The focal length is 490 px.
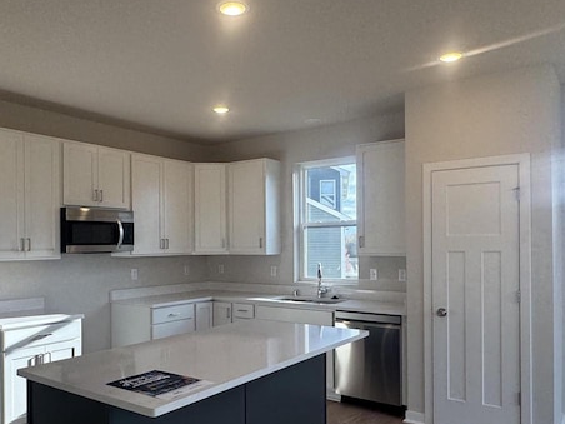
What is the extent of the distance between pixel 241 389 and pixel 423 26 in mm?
2196

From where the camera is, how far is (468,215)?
3743 millimetres

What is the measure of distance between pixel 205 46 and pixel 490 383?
3.02m

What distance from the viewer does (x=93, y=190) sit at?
429 centimetres

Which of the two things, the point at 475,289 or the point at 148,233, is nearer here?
the point at 475,289

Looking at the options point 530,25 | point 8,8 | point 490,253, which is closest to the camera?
point 8,8

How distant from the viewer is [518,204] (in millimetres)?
3583

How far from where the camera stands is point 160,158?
5.00 meters

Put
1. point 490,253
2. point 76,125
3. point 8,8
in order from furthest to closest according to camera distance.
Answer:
point 76,125 > point 490,253 > point 8,8

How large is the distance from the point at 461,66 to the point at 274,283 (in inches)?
117

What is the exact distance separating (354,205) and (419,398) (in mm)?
1999

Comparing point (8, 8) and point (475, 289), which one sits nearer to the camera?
point (8, 8)

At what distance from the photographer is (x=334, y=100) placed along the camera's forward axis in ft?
14.0

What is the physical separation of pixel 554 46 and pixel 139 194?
11.5 feet

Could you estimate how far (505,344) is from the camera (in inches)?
140

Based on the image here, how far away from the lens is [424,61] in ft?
11.2

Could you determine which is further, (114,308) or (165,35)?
(114,308)

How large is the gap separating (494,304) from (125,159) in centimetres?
337

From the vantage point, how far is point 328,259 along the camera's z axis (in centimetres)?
526

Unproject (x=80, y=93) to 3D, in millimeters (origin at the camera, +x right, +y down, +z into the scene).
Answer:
(-1603, -941, 3844)

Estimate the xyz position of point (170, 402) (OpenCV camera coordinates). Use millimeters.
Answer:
(-399, 679, 1692)

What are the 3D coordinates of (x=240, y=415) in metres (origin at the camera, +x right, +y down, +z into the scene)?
(-0.22, 1.05, 2.46)

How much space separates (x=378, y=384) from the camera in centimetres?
412
